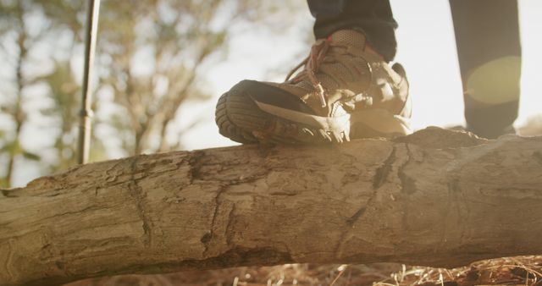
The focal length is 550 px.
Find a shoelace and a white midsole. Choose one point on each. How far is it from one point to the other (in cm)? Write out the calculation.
Shoelace: pixel (313, 67), depth ≈ 70.2 cm
White midsole: pixel (345, 121), depth ≈ 68.5 cm
Offset in the image plane ≈ 8.1 cm
Depth offset = 70.2 − 68.5 = 1.7 cm
Distance = √(offset in the image plane² + depth offset²) = √(8.1² + 1.7²) = 8.3 cm
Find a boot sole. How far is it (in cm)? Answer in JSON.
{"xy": [298, 123], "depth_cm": 62.2}
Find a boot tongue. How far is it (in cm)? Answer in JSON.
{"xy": [349, 38], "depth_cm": 74.0}
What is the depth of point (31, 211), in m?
0.657
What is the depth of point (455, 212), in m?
0.594
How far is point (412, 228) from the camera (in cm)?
59.5
